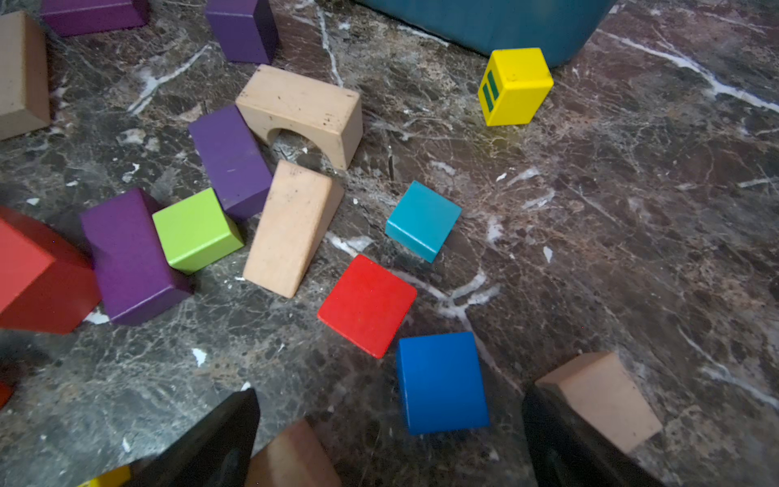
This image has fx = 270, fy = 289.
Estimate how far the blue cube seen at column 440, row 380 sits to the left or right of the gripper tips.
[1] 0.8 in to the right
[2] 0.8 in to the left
[1]

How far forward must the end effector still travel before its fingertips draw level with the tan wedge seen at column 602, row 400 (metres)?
0.010 m

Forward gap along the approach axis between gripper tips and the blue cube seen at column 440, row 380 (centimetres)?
0.7 cm

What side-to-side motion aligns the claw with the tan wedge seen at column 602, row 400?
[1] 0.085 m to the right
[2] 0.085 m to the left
[1]

